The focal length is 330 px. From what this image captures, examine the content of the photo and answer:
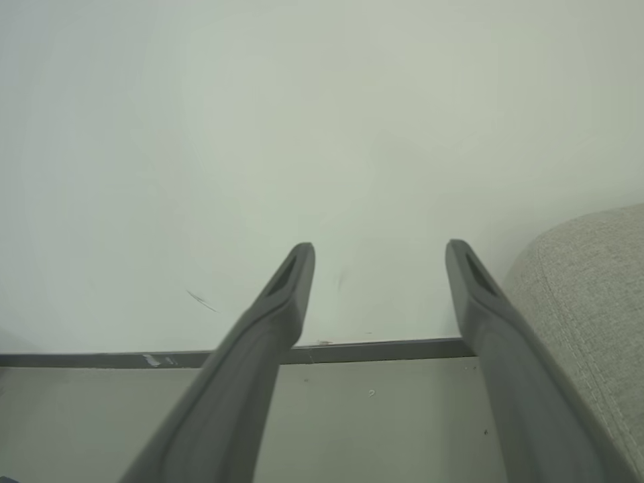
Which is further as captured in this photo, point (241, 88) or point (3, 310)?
point (3, 310)

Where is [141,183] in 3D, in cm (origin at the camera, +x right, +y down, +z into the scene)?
(-24.3, -7.9, 48.3)

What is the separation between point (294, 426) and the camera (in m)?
0.544

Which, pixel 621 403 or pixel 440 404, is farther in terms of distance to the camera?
pixel 440 404

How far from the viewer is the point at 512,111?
31.6 centimetres

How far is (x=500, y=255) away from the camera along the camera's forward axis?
41.8 cm

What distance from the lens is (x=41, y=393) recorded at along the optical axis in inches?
31.31

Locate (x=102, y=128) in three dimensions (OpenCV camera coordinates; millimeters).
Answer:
(-272, -142, 446)

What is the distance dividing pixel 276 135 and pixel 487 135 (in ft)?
0.772

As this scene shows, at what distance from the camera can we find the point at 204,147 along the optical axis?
0.428 m

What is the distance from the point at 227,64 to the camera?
36.2 centimetres

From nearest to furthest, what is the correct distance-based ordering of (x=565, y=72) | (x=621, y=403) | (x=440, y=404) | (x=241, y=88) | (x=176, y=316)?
(x=621, y=403)
(x=565, y=72)
(x=241, y=88)
(x=440, y=404)
(x=176, y=316)

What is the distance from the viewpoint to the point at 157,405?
0.666 m

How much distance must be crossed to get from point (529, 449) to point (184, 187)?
482mm

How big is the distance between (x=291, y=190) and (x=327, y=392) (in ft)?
1.180

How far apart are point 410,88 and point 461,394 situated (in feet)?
1.477

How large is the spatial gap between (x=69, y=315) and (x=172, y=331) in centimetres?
22.5

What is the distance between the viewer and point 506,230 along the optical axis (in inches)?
15.52

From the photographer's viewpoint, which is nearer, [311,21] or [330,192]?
[311,21]

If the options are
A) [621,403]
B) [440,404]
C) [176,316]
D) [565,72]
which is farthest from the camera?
[176,316]

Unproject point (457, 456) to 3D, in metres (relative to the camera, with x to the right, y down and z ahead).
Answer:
(0.184, 0.293, 0.434)

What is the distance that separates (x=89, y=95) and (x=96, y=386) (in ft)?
2.040

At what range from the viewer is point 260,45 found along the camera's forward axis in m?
0.343
